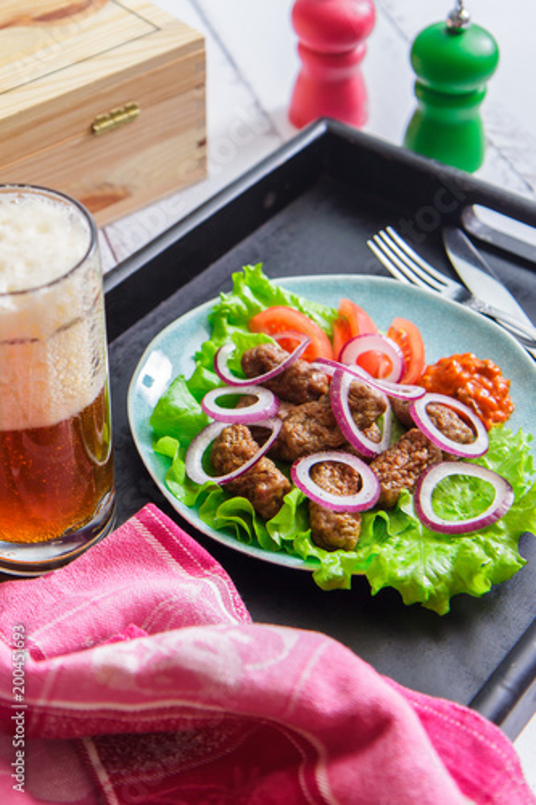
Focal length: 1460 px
Compute the depth of the fork tine seen at 399,263 in camera coordinates. In inches, please.

34.2 inches

How long does the fork tine seen at 399,263 measure from end to end? In inches, please.

1.9 inches

The red onion ring seen at 372,380: how long? In inches, please.

2.3 inches

width of the grilled sausage piece seen at 253,478? In inches, please.

1.0 inches

